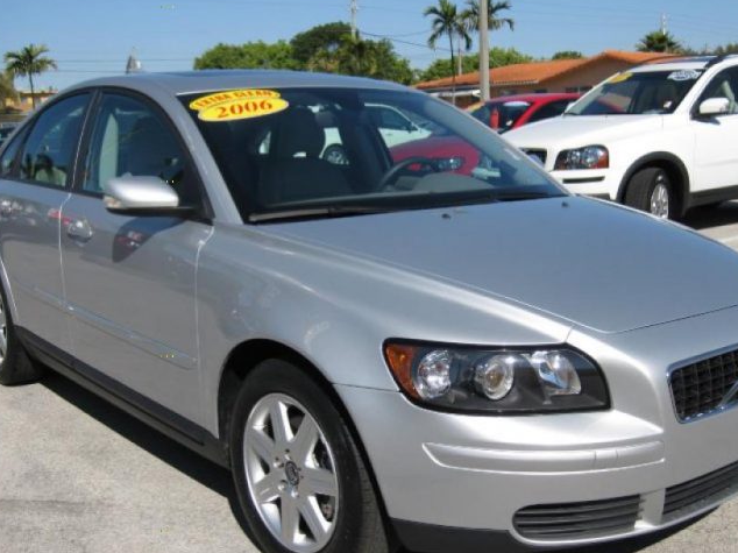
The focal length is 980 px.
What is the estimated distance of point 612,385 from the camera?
2.64 metres

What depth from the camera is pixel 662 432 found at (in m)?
2.66

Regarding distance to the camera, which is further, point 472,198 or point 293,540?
point 472,198

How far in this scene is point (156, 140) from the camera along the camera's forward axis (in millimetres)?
3953

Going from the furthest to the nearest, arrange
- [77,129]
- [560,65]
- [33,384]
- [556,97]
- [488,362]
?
[560,65] → [556,97] → [33,384] → [77,129] → [488,362]

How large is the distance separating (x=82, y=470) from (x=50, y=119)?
185 cm

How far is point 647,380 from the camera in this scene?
2.64 metres

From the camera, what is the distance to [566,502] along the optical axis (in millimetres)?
2651

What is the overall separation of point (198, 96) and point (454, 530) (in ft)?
6.91

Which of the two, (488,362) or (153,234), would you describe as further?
(153,234)

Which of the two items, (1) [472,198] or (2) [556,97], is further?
(2) [556,97]

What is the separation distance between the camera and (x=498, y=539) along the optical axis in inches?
106

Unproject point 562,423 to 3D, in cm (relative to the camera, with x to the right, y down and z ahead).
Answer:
(52, 39, 261)

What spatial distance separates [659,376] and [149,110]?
2368 millimetres

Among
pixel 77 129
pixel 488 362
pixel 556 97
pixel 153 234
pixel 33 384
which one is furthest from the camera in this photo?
pixel 556 97

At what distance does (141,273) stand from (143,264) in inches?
1.3

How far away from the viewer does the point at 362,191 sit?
12.4 feet

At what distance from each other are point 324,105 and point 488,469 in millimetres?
2042

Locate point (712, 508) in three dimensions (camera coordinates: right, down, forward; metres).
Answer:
(1.04, 0.70, 2.93)

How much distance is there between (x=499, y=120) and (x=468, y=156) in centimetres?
999

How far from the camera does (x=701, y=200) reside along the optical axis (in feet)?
31.5

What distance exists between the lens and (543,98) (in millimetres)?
14225

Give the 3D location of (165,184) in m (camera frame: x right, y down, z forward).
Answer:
(-0.72, -0.33, 3.53)
